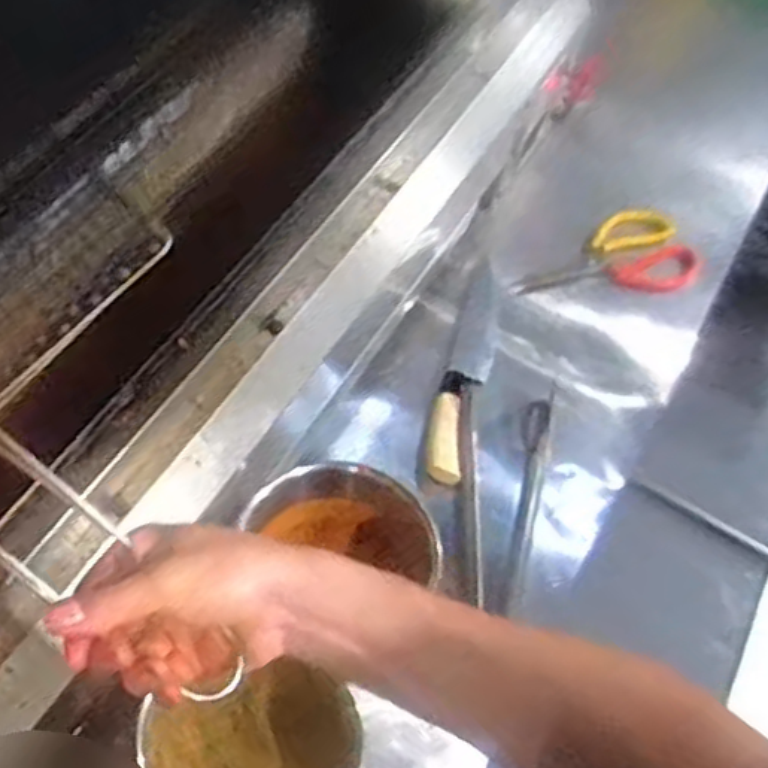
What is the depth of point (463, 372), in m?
0.936
